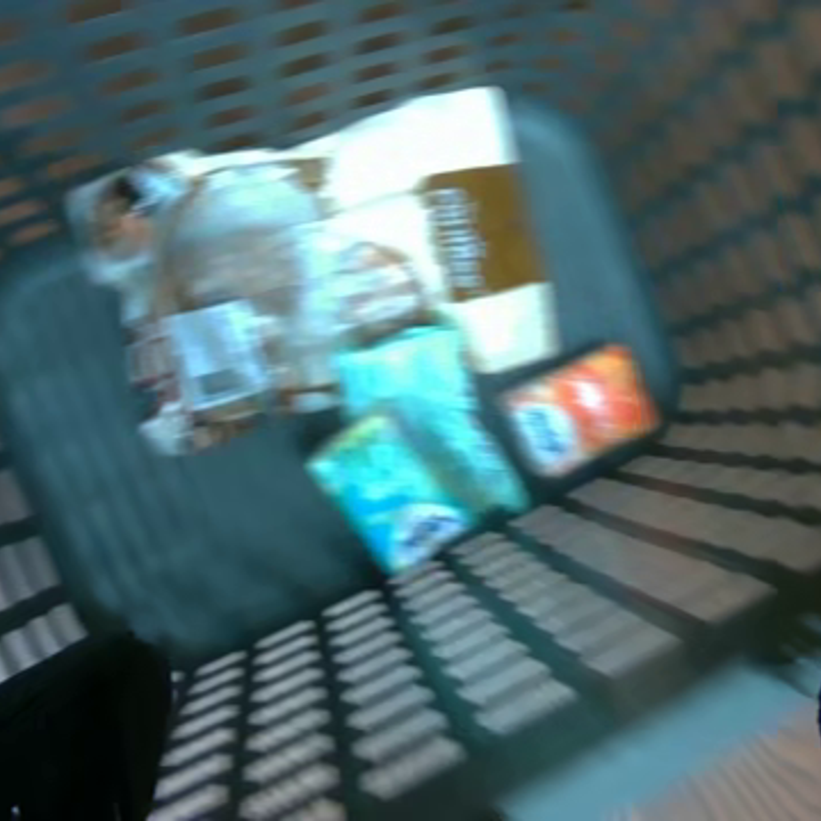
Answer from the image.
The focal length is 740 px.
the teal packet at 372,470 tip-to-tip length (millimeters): 77
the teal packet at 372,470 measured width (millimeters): 49
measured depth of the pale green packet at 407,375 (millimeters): 393
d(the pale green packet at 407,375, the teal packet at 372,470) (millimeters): 56
